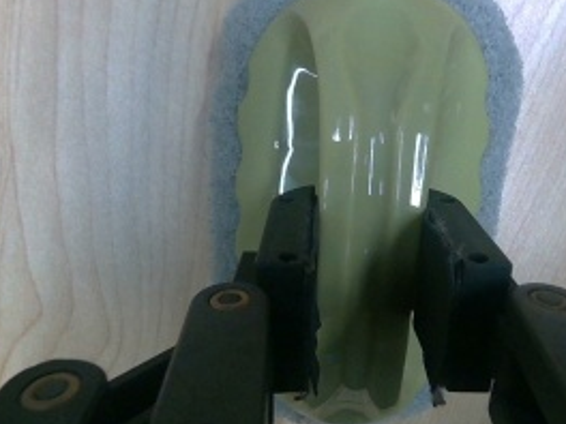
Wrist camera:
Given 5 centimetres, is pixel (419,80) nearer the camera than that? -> No.
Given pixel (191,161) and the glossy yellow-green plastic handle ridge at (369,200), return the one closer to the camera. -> The glossy yellow-green plastic handle ridge at (369,200).
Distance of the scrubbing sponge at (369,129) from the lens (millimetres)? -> 90 millimetres.
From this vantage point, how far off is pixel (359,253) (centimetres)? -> 9.3 centimetres.
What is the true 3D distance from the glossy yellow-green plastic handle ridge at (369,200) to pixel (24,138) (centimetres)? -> 11.8 centimetres.
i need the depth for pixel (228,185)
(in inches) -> 5.9 inches.
